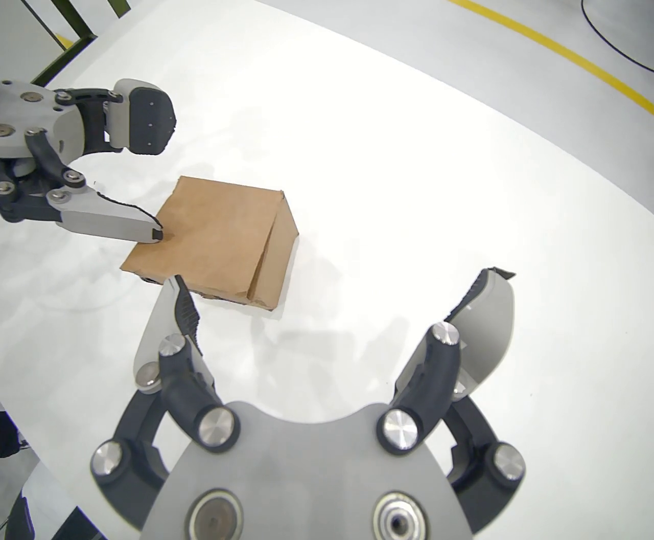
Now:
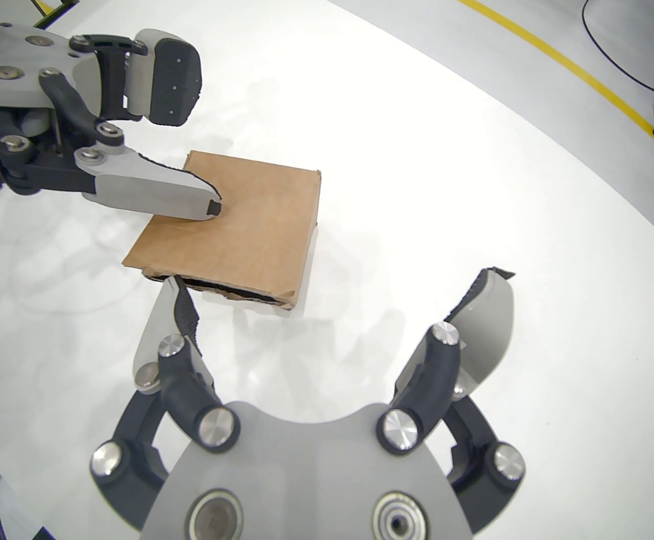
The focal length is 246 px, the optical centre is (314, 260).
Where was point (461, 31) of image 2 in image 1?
[459, 33]
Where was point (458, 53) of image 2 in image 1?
[457, 55]
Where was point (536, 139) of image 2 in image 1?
[510, 130]
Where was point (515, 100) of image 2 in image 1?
[517, 95]
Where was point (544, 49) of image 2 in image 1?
[545, 43]
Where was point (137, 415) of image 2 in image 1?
on the gripper
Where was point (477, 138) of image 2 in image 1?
[452, 134]
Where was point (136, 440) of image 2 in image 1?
on the gripper
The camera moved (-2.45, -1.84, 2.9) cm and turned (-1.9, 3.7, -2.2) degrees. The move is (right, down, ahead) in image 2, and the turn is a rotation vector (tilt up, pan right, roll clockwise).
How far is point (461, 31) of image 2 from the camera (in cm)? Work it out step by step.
Same point in image 1: (459, 33)
Lens distortion: too large to triangulate
Depth ≈ 109.0 cm
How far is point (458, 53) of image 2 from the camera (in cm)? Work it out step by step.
Same point in image 1: (457, 55)
Lens distortion: too large to triangulate
Depth ≈ 105.4 cm
